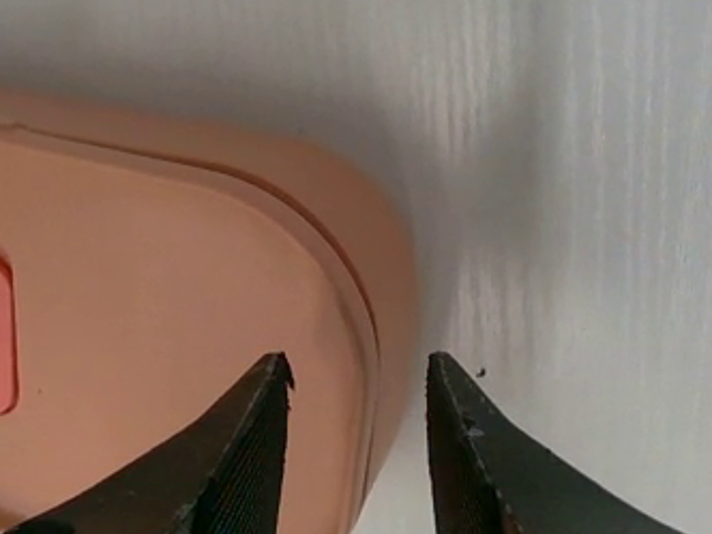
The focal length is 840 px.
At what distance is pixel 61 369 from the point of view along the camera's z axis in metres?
0.190

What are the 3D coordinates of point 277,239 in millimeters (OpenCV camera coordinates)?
(-15, -5, 159)

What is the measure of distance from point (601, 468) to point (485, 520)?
0.139 m

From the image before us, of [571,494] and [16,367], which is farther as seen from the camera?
[16,367]

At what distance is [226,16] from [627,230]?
0.107 meters

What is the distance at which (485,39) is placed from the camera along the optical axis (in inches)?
7.25

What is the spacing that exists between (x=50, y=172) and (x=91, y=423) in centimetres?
5.9

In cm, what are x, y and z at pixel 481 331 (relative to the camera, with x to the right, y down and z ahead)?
(3.1, 1.6, 20.7)

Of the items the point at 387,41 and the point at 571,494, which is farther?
the point at 387,41

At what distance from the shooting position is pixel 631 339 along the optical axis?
0.640 feet

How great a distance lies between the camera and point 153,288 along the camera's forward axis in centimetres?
17.3

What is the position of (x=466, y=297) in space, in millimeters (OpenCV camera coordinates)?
(27, 7, 205)

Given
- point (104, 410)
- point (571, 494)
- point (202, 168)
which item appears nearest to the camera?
point (571, 494)

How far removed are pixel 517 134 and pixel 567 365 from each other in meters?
0.057

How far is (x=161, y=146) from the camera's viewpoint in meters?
0.176

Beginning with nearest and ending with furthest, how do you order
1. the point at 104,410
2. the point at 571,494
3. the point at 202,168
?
the point at 571,494
the point at 202,168
the point at 104,410

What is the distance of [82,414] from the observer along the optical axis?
7.56 inches

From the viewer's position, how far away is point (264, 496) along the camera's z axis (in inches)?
4.47

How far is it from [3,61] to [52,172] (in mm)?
75

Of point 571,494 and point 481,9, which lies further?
point 481,9

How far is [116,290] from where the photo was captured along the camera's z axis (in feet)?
0.579

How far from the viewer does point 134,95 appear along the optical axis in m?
0.217

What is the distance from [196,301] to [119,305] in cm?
1.9
